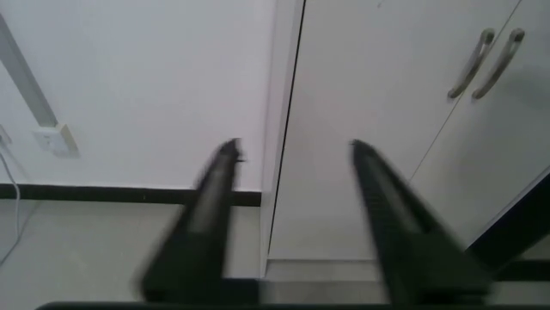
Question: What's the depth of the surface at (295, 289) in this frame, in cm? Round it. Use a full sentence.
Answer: In this image, the depth of the surface at (295, 289) is roughly 68 cm.

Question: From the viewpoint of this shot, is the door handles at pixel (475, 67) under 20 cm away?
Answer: No

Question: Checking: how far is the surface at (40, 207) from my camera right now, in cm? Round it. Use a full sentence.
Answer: The surface at (40, 207) appears at a camera distance of 77 cm.

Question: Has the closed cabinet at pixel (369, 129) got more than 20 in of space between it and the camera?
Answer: No

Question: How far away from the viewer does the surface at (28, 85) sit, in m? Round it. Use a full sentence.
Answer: In this image, the depth of the surface at (28, 85) is roughly 0.57 m.

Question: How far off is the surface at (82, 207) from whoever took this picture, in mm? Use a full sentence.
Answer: Looking through the camera, the surface at (82, 207) is about 778 mm away.

